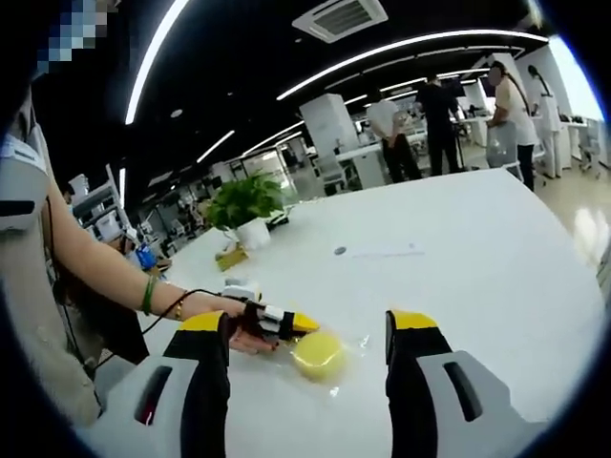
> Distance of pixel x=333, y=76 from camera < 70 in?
No
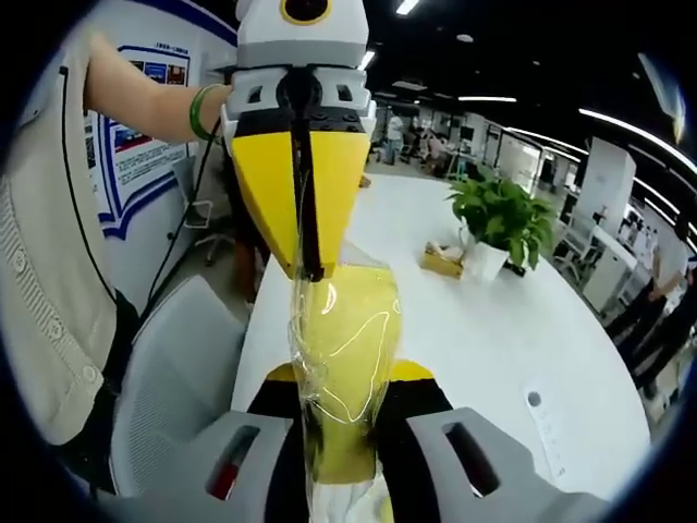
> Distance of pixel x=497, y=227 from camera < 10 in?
No
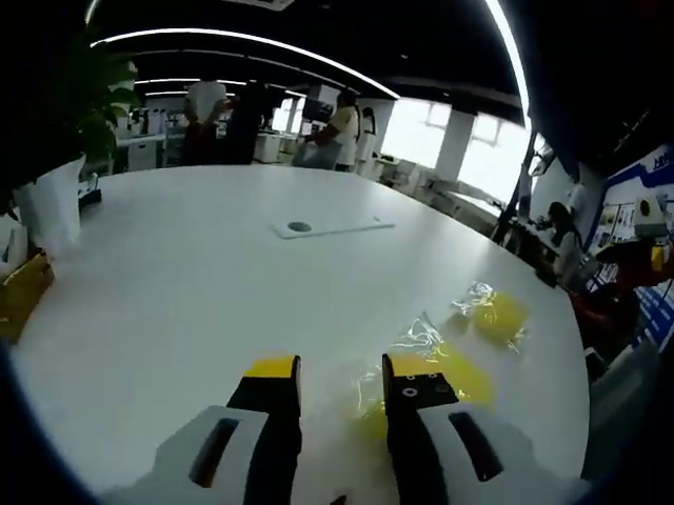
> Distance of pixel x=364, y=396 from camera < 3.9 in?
No
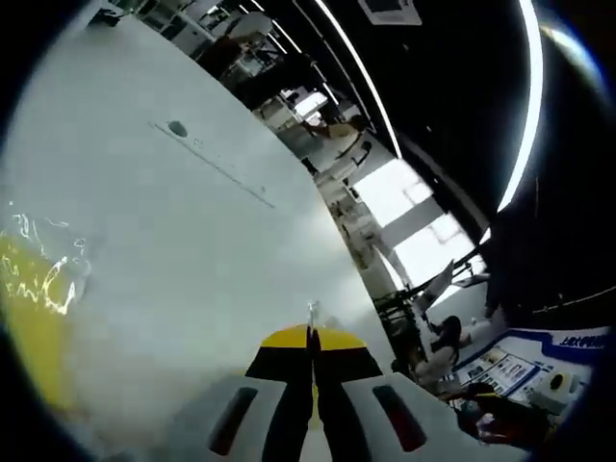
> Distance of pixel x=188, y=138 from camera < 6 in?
No
